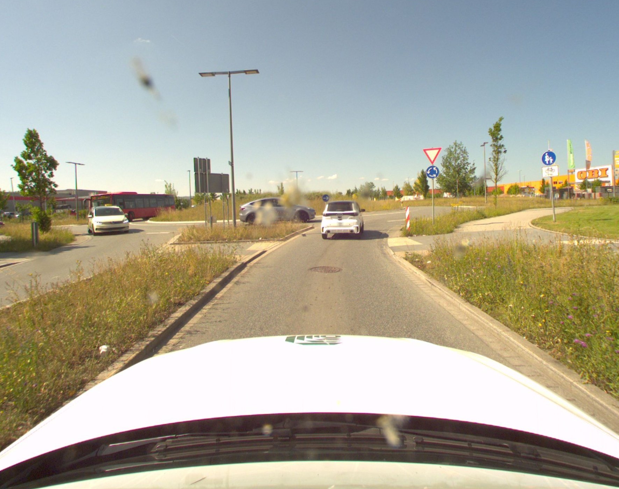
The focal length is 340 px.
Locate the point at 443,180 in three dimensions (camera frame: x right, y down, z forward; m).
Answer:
(23.79, -11.33, 59.84)

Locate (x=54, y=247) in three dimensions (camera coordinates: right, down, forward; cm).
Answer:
(-1092, 10, 1461)

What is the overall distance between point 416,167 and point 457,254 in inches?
395

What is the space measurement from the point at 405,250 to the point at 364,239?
10.6 feet

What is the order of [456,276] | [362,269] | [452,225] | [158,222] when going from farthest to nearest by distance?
[158,222]
[452,225]
[362,269]
[456,276]

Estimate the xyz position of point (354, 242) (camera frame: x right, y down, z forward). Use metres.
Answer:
(1.58, -0.10, 12.20)

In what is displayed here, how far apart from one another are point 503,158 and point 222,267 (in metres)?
22.2

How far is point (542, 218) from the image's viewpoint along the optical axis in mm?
15018

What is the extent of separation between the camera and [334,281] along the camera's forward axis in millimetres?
6511

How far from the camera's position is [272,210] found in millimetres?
20270

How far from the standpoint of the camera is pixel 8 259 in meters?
11.6

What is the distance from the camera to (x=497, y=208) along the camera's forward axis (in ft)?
67.1

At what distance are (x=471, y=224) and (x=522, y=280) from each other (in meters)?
11.8

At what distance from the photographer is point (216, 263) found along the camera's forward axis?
24.1ft

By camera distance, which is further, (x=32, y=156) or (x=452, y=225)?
(x=32, y=156)

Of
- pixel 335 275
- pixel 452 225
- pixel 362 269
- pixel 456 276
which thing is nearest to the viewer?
pixel 456 276

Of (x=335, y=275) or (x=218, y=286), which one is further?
(x=335, y=275)

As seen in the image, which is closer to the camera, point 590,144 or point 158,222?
point 158,222

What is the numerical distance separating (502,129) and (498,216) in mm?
6895

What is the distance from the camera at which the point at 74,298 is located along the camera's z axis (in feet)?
14.8

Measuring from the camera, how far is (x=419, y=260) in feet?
25.6

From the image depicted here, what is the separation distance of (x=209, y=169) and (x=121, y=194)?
23.6 meters

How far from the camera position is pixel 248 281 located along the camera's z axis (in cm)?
672
